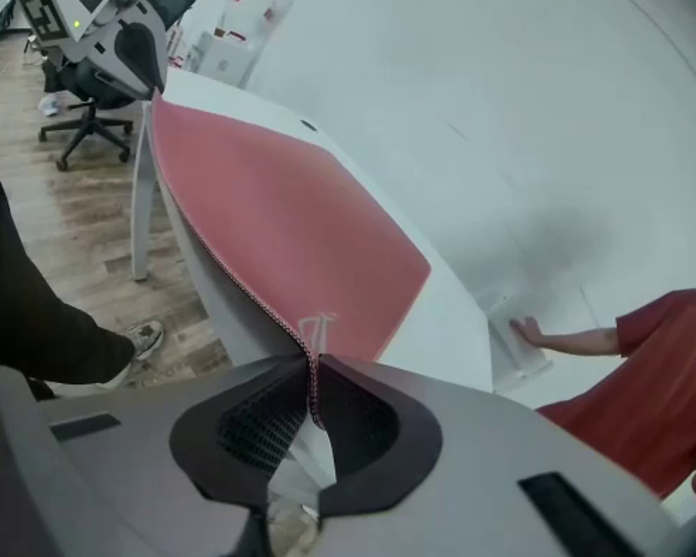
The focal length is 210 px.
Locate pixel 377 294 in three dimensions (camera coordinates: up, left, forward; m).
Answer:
(-0.018, -0.032, 0.241)

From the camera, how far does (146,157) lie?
1.043ft

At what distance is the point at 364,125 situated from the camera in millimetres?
690

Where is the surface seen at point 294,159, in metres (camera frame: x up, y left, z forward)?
(0.205, 0.088, 0.321)

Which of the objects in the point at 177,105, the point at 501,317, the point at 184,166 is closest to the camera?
the point at 184,166

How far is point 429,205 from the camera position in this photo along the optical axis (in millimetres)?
703

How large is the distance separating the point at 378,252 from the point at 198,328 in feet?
2.709

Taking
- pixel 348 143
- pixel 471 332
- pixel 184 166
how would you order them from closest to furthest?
1. pixel 184 166
2. pixel 471 332
3. pixel 348 143

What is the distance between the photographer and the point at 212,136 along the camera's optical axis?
0.206m

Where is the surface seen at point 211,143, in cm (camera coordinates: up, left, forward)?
(15.1, 15.3, 18.1)

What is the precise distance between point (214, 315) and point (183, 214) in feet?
0.253

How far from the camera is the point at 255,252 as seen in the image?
0.150 metres

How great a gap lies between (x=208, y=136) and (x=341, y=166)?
33.3 cm

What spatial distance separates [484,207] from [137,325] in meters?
1.279

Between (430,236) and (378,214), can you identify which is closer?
(378,214)

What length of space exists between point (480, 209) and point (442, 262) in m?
0.269

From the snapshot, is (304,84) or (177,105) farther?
(304,84)

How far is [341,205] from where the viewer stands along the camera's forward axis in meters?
0.322

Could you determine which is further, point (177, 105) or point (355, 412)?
point (177, 105)

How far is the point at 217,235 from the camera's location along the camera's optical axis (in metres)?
0.137

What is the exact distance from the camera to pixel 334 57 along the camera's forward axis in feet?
2.020

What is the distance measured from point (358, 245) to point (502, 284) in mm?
668

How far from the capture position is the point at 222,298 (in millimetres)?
127
